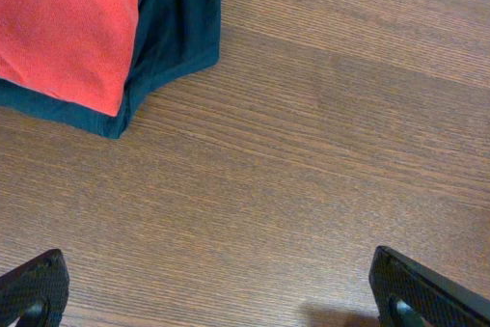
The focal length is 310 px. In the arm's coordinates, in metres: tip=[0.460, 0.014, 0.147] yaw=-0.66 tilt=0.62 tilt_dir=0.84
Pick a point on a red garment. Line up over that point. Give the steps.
Red garment: at (41, 31)
Where the gripper would land: (210, 227)
Gap right in the picture ~ -0.090 m
Gap up in the picture ~ 0.105 m
Picture right, in the arm's axes = (cos(yaw), sin(yaw)) = (cos(-0.66), sin(-0.66)) = (0.790, -0.613)
Picture up, in the arm's axes = (-sin(yaw), cos(yaw)) = (0.613, 0.790)
Move = gap right * picture right + gap up * picture up = -0.090 * (0.790, -0.613) + 0.105 * (0.613, 0.790) = (-0.007, 0.138) m
Target = tip + move = (0.460, 0.014) + (-0.007, 0.138) = (0.453, 0.152) m
Length of the move = sqrt((-0.007)**2 + 0.138**2) = 0.138 m
Lined up before moving (within 0.02 m)? 0.138 >= 0.02, so no
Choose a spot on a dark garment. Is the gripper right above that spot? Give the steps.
Dark garment: at (178, 24)
Where the gripper would land: (210, 227)
Gap right in the picture ~ -0.027 m
Gap up in the picture ~ 0.161 m
Picture right, in the arm's axes = (cos(yaw), sin(yaw)) = (cos(-0.66), sin(-0.66)) = (0.790, -0.613)
Picture up, in the arm's axes = (-sin(yaw), cos(yaw)) = (0.613, 0.790)
Move = gap right * picture right + gap up * picture up = -0.027 * (0.790, -0.613) + 0.161 * (0.613, 0.790) = (0.077, 0.144) m
Target = tip + move = (0.460, 0.014) + (0.077, 0.144) = (0.537, 0.158) m
Length of the move = sqrt(0.077**2 + 0.144**2) = 0.163 m
Lined up (within 0.02 m)? 0.163 >= 0.02, so no
